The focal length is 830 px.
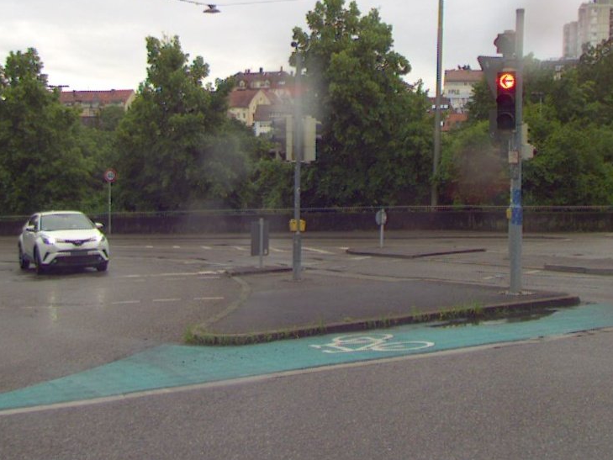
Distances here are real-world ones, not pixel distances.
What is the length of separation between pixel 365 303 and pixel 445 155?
2227 cm

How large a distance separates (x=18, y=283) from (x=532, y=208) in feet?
66.2

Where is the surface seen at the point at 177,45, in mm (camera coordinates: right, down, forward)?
(-6469, -8844, 40659)

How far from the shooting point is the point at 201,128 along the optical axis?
128ft

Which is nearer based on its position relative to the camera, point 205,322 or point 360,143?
point 205,322

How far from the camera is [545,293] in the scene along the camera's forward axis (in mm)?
11894

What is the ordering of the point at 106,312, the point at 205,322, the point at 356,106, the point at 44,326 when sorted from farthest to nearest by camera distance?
the point at 356,106
the point at 106,312
the point at 44,326
the point at 205,322

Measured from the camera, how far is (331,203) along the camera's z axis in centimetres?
3708

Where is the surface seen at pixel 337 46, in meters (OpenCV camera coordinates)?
(1.18, -6.93, 32.54)

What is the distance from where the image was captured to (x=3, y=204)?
144ft

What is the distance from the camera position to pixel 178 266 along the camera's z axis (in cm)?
1910

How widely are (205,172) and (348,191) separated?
712 centimetres

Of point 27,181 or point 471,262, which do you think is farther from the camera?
point 27,181

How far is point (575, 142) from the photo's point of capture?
32.1 m

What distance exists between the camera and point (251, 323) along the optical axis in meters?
8.99

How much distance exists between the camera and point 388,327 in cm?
928

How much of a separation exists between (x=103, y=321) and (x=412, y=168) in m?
24.5

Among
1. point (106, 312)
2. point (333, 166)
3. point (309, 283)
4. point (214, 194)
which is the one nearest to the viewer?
point (106, 312)

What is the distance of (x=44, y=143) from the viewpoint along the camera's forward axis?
43083 millimetres

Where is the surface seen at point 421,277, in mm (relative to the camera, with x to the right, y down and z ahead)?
(1869, 749, 14002)

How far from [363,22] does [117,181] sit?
15062mm

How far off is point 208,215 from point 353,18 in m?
10.6

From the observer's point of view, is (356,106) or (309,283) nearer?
(309,283)
